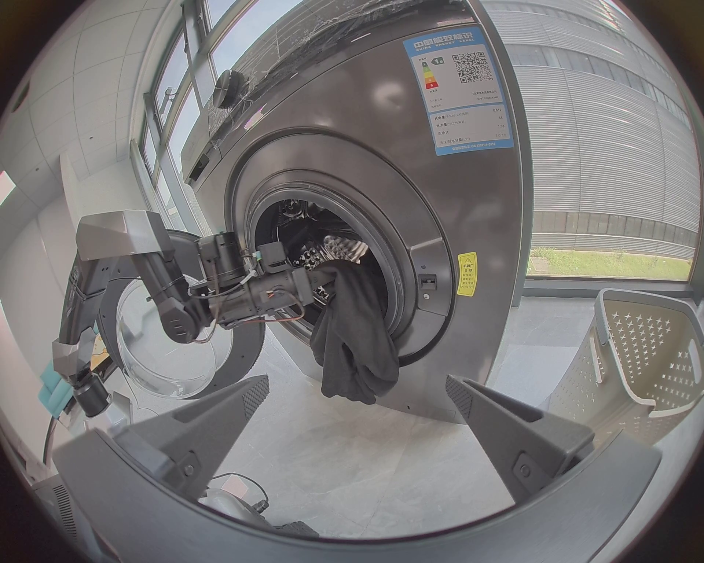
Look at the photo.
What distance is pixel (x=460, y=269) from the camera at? 18.2 centimetres
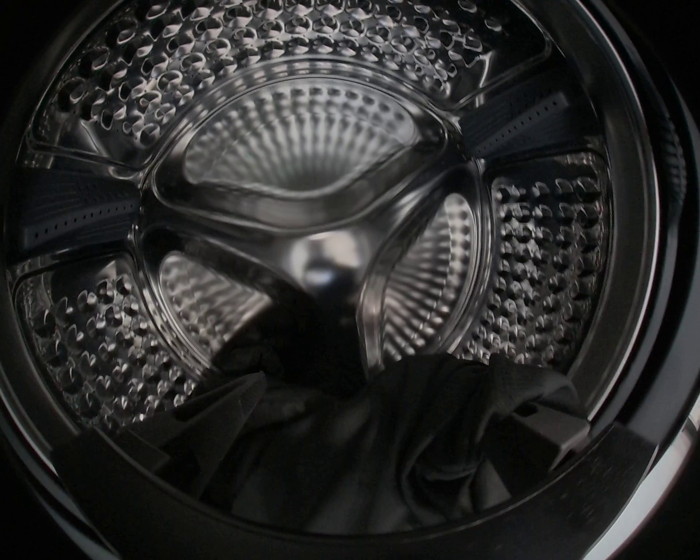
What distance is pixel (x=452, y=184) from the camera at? 22.3 centimetres
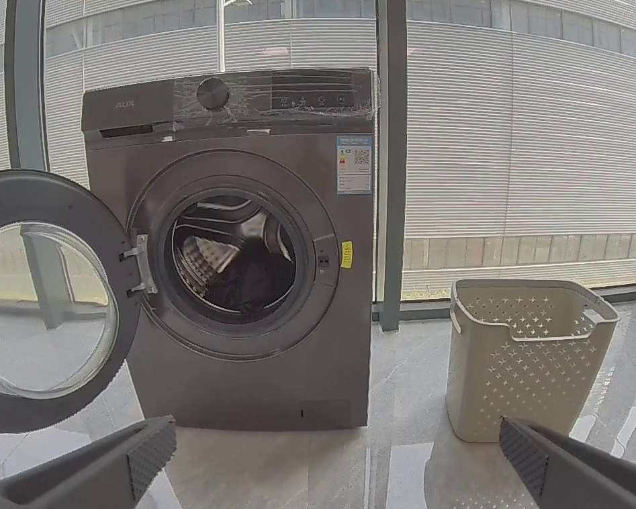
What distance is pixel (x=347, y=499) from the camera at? 63.3 centimetres
